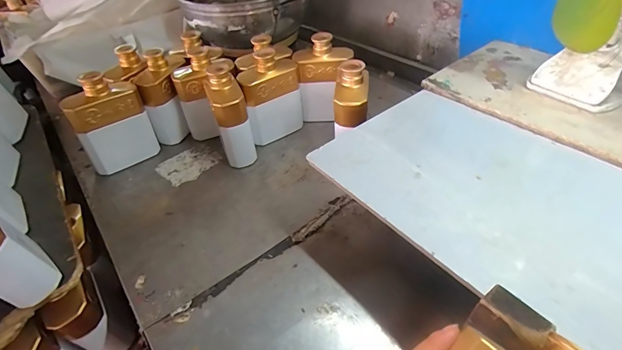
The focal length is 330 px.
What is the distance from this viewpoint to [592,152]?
0.373m

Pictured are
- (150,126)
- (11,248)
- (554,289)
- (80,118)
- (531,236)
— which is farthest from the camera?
(150,126)

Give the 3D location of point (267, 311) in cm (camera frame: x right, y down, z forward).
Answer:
(-5.3, 16.5, 39.9)

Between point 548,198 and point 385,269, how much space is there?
0.198 meters

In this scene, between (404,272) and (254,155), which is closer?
(404,272)

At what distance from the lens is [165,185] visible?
57.4 centimetres

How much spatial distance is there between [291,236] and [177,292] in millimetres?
166

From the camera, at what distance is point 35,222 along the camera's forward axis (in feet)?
1.637

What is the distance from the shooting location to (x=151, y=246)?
486 millimetres

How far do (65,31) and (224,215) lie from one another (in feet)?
2.095

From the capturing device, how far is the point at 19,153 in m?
0.650

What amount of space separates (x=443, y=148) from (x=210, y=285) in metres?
0.345

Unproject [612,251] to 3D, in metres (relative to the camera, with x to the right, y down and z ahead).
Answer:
(0.260, 0.066, 0.285)

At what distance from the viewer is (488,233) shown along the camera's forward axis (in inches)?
12.29

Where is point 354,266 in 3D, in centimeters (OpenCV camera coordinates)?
(5.8, 12.3, 44.1)

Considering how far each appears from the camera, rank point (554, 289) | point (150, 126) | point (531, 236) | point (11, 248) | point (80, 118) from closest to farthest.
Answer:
point (554, 289) < point (531, 236) < point (11, 248) < point (80, 118) < point (150, 126)

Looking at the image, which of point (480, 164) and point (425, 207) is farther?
point (480, 164)

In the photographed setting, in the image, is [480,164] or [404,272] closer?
[480,164]

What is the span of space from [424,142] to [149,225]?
1.409 feet

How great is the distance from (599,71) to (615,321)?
32.4 cm

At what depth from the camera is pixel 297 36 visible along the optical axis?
0.777m

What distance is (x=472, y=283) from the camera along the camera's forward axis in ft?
0.921

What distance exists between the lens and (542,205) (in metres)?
0.332
